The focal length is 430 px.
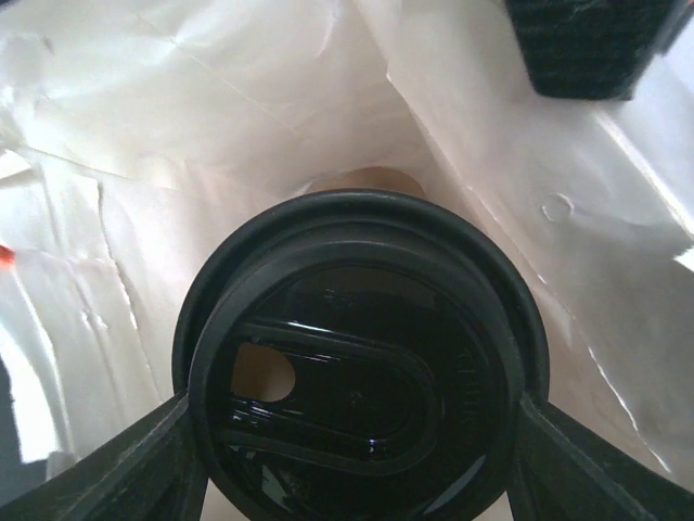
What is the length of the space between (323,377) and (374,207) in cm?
3.8

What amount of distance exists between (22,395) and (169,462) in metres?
0.21

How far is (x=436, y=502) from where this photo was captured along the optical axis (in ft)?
0.29

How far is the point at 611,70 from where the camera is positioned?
0.07 meters

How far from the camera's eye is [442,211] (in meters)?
0.09

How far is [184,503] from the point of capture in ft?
0.27

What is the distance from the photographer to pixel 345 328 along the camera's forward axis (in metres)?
0.09

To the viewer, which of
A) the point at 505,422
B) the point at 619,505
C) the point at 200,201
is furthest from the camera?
the point at 200,201

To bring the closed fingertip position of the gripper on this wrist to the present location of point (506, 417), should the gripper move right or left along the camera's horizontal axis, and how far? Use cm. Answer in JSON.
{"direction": "right", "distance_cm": 2.9}

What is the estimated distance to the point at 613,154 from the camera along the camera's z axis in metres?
0.08

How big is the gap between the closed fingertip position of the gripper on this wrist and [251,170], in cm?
14.6

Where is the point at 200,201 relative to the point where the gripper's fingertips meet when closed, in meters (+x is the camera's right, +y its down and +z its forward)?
(-0.075, -0.064, 0.118)

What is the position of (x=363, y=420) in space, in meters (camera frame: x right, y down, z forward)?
(0.005, 0.034, 0.091)

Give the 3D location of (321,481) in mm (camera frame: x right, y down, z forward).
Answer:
(-5, 47, 91)

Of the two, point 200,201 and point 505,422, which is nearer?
point 505,422

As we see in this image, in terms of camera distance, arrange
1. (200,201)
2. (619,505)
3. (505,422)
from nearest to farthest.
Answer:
(619,505) < (505,422) < (200,201)

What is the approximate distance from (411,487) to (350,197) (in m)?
0.06

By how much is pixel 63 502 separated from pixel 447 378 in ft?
0.22

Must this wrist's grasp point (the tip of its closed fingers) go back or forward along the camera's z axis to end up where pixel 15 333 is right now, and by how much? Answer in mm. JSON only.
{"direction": "forward", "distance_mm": 128}

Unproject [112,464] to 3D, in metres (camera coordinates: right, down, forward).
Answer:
(-0.034, 0.030, 0.062)

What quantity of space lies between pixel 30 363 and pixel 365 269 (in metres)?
0.23

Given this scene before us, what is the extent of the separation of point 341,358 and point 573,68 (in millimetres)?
68

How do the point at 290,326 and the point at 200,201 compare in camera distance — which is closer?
the point at 290,326

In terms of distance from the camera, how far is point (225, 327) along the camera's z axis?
0.08 m

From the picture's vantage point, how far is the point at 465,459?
8.8 cm

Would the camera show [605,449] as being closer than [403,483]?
Yes

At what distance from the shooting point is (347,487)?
0.297ft
